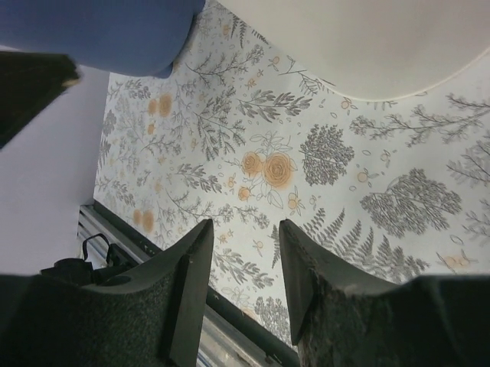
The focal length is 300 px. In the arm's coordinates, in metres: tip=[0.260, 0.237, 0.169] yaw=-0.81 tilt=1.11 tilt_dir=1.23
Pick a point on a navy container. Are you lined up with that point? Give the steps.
Navy container: at (130, 37)
Spot straight below the gripper: (372, 214)
Error right in the picture ≈ -0.269 m
Error up in the picture ≈ 0.228 m
Picture right, in the arm's axes = (cos(yaw), sin(yaw)) = (cos(-0.81), sin(-0.81)) = (0.689, -0.724)
Picture up, in the arm's axes = (-sin(yaw), cos(yaw)) = (0.724, 0.689)
Move = error right * picture right + error up * picture up = -0.269 * (0.689, -0.724) + 0.228 * (0.724, 0.689) = (-0.020, 0.352) m
New position = tip + move = (0.260, 0.237) + (-0.020, 0.352) = (0.240, 0.589) m
Length of the move = sqrt((-0.020)^2 + 0.352^2) = 0.353 m
Lined up (within 0.02 m)? 0.353 >= 0.02, so no
